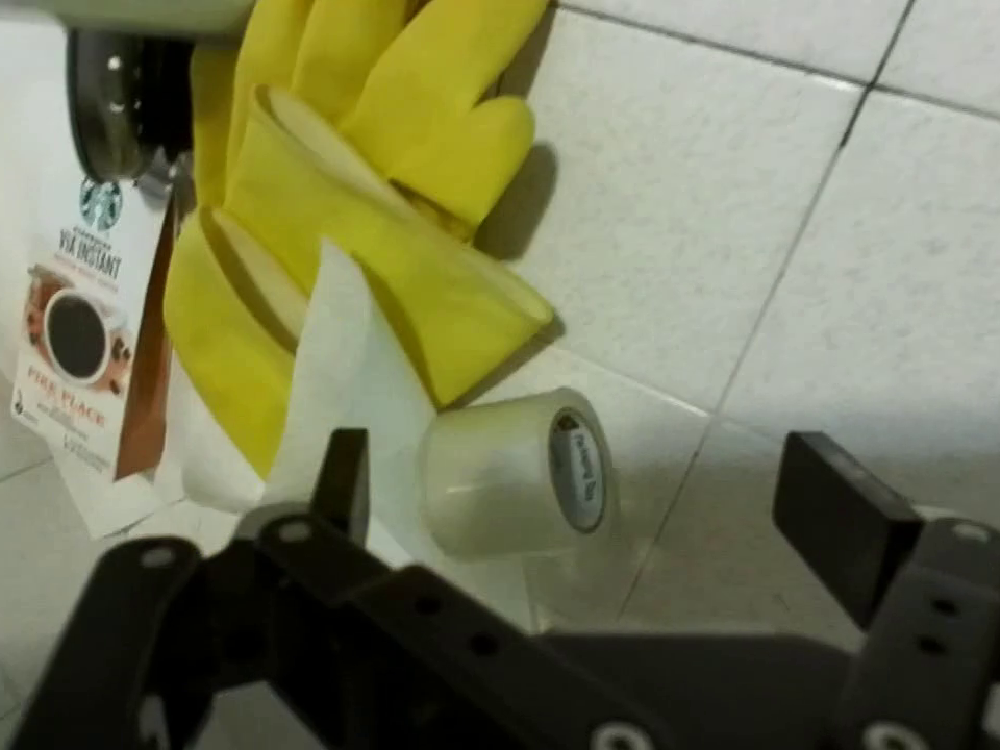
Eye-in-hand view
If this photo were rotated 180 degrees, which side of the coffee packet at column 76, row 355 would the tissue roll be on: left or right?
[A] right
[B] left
B

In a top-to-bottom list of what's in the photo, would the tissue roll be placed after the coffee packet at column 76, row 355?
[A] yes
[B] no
A

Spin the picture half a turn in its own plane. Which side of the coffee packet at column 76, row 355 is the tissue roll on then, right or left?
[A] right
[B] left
B

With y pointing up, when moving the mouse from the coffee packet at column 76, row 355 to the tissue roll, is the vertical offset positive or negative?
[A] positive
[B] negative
B

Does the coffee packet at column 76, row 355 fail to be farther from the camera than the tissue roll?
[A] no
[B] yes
A

